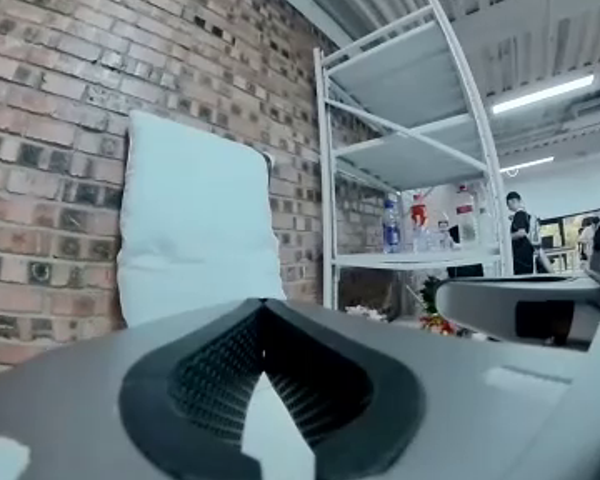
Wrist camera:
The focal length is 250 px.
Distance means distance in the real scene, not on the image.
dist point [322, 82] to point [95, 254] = 1.076 m
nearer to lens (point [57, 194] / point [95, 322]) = point [57, 194]
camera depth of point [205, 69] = 0.638 m
